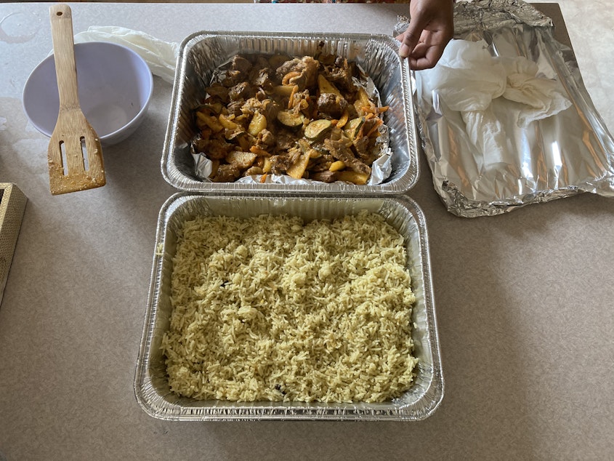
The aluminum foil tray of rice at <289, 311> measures 12.9 in across.
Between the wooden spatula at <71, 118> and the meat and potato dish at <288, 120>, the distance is 10.9 in.
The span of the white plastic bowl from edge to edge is 7.1 in.
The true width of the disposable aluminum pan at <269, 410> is 12.5 in.
